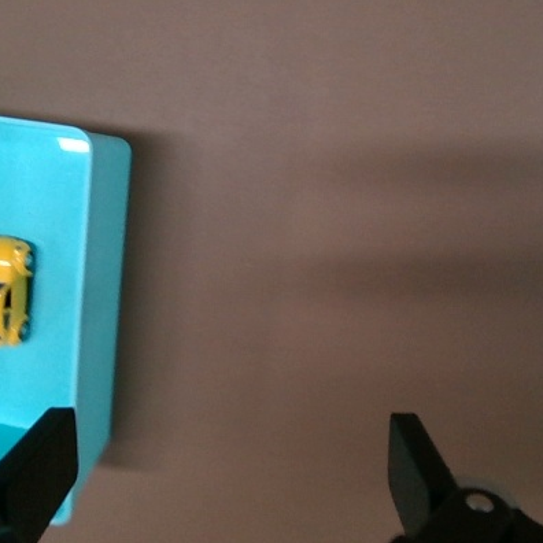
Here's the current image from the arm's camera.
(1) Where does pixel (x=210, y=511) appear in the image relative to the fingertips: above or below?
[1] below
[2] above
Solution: 1
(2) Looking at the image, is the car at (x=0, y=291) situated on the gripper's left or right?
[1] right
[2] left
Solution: 2
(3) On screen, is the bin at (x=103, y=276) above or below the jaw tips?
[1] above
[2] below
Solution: 1
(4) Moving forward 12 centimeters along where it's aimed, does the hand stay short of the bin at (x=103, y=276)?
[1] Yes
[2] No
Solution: 1
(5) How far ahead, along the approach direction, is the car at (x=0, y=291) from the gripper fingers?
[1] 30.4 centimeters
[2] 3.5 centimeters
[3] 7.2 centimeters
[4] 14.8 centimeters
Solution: 1
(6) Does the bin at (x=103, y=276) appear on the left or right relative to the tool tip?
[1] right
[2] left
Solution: 2
